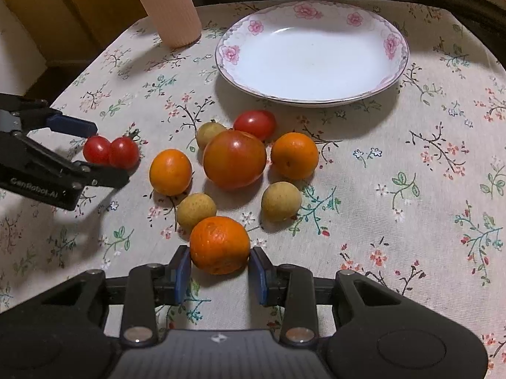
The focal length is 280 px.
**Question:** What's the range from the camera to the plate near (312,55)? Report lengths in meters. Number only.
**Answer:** 0.240

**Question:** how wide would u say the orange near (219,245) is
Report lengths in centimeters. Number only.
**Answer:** 3.1

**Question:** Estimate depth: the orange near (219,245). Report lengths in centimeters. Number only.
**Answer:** 13.3

